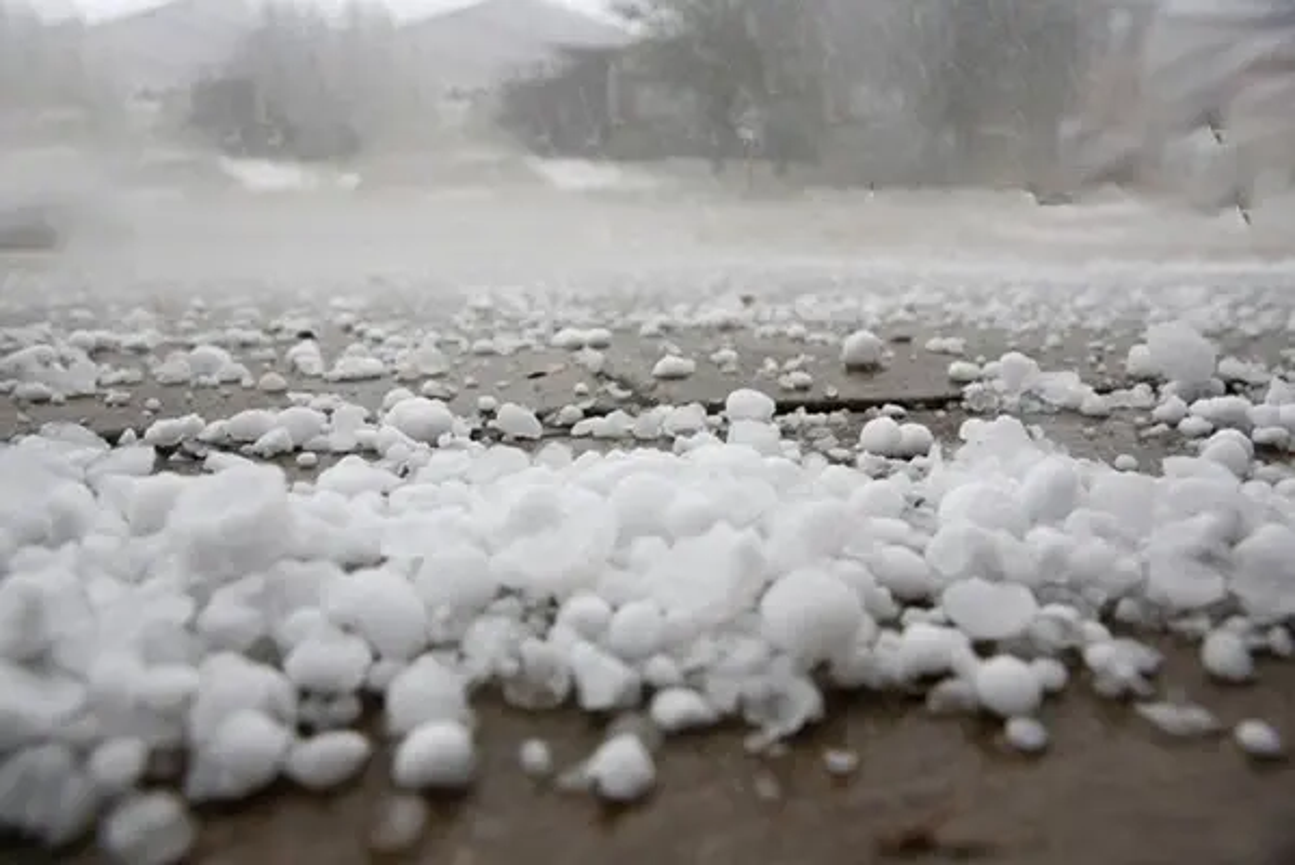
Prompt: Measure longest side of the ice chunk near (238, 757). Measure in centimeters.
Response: 1.5 centimetres.

